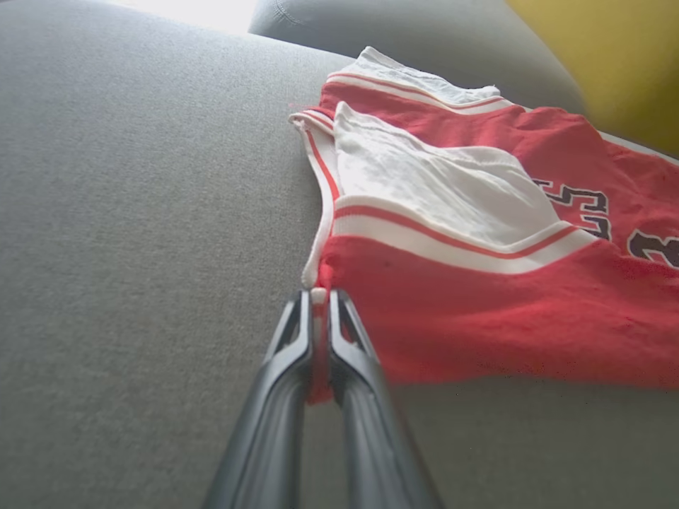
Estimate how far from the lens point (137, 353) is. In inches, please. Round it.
4 inches
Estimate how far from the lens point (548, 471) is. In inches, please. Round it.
5 inches
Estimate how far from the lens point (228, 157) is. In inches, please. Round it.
7 inches
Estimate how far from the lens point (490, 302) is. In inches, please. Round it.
6 inches
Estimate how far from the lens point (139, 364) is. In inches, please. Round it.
4 inches
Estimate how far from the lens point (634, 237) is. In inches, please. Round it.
9 inches
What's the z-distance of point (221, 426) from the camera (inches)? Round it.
4 inches
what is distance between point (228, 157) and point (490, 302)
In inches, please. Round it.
6 inches
